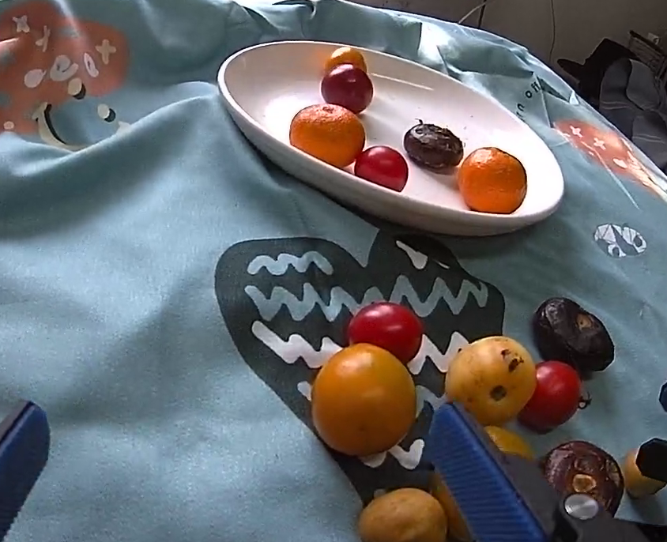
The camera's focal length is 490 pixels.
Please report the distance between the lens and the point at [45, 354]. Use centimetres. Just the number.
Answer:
15.4
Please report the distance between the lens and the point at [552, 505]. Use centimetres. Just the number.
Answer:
7.7
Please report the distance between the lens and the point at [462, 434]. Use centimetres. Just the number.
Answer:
10.3
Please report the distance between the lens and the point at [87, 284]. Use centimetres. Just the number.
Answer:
18.4
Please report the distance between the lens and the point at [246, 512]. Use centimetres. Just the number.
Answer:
14.3
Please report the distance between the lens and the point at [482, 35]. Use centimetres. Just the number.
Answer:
68.1
